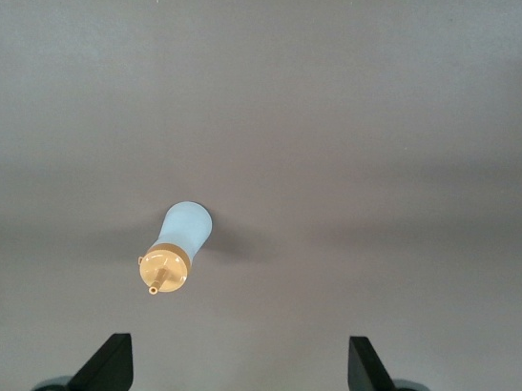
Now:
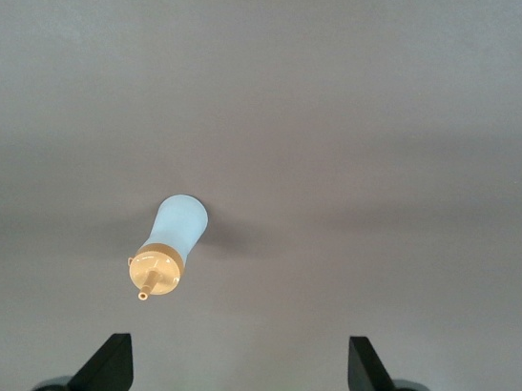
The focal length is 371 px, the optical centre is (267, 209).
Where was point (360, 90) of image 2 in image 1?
[355, 104]
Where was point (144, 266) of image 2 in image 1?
[154, 264]
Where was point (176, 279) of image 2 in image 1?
[183, 278]
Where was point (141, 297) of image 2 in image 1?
[151, 291]
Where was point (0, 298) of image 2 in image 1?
[9, 301]
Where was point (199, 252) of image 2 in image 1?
[203, 257]
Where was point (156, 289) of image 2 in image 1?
[164, 286]
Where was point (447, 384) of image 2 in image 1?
out of view
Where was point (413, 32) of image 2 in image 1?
[404, 53]
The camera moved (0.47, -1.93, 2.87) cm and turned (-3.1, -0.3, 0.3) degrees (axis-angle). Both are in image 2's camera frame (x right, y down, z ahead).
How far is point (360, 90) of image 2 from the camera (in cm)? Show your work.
Match in image 1: (355, 104)
Lens distortion: small
With the camera's turn undone = (355, 104) rotated by (3.1, 0.3, -0.3) degrees = (358, 81)
Parallax in y = 81 − 90 = -9 px, too small to triangulate
Estimated depth ≈ 46.5 cm
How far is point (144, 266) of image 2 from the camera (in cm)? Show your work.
Match in image 1: (154, 264)
Lens distortion: small
With the camera's turn undone = (154, 264) rotated by (3.1, 0.3, -0.3) degrees = (157, 244)
Parallax in y = 244 − 266 = -22 px
Pixels from centre = 244 − 209 = 35 px
Depth = (focal length × move down − pixels from centre × move ahead) / parallax = (371 × (-1.93) − 35 × 2.87) / (-22) = (-716.03 − 100.45) / (-22) = -816.48 / (-22) = 37.1 cm
